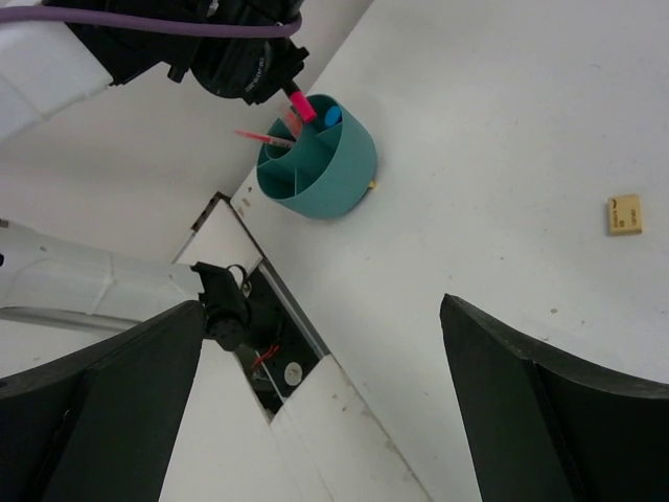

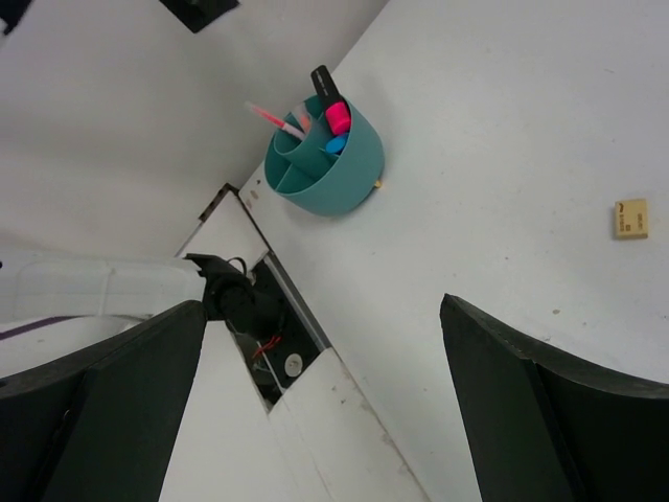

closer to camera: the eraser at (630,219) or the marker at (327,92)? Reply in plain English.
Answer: Of the eraser at (630,219) and the marker at (327,92), the shallower in depth is the eraser.
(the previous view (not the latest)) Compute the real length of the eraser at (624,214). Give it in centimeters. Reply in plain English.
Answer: The physical length of the eraser at (624,214) comes to roughly 3 centimeters.
